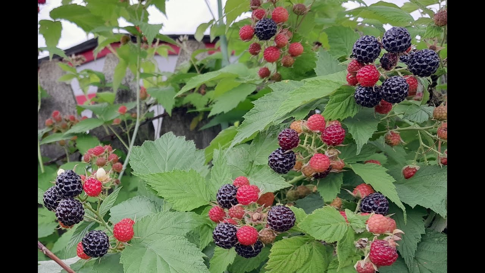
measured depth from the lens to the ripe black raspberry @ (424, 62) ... 26cm.
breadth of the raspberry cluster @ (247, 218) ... 4cm.
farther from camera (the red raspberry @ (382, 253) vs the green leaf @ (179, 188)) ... The green leaf.
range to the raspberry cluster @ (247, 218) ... 27cm.
